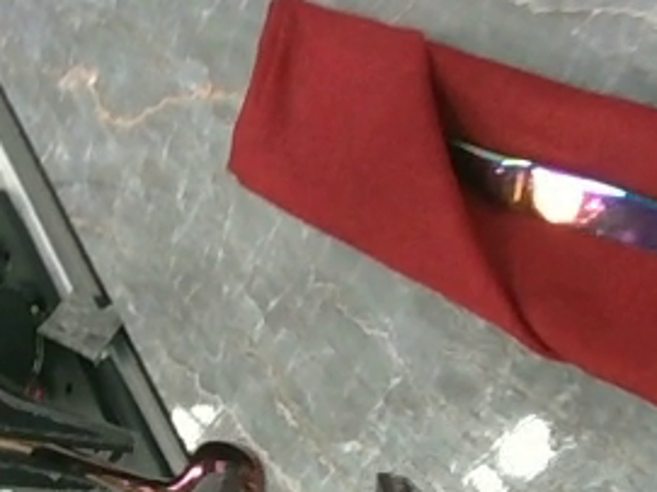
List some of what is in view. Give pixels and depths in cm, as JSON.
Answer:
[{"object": "knife", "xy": [641, 224], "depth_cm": 31.6}]

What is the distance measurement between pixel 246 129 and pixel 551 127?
143mm

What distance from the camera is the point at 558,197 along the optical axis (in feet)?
1.106

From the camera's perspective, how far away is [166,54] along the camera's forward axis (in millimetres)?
504

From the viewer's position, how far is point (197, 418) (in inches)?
18.28

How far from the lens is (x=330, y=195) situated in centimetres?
39.1

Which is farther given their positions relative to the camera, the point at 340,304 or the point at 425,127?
the point at 340,304

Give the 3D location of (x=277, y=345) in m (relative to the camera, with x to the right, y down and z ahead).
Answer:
(-0.023, 0.046, 0.435)

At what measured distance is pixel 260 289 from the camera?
446 millimetres

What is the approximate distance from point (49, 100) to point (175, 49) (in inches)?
4.38

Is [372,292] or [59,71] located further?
[59,71]

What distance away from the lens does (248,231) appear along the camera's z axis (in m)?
0.454

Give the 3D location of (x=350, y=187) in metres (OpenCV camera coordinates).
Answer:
(0.009, -0.022, 0.384)

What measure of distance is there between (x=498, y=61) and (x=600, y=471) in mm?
160

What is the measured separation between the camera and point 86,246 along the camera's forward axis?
1.755 ft

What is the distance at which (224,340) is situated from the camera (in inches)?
18.03

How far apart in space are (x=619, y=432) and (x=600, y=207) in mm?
79

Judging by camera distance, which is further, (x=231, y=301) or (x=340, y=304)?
(x=231, y=301)
